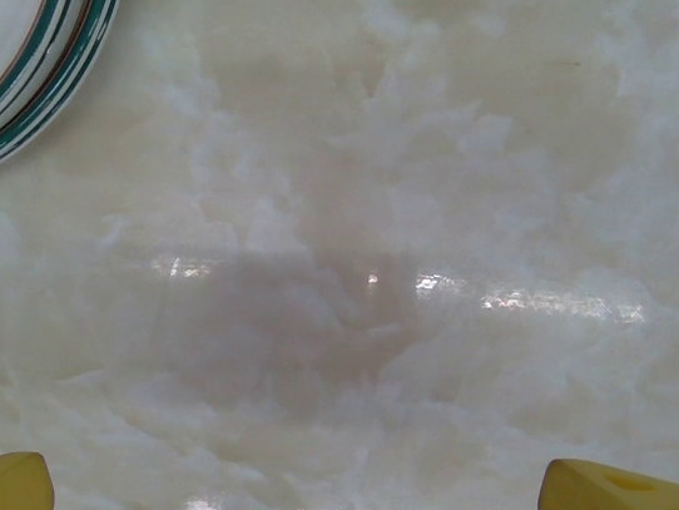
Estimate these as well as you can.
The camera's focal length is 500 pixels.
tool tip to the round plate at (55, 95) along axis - 0.110m
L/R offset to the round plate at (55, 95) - 0.082m left
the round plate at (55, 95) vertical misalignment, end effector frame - 0.062m up
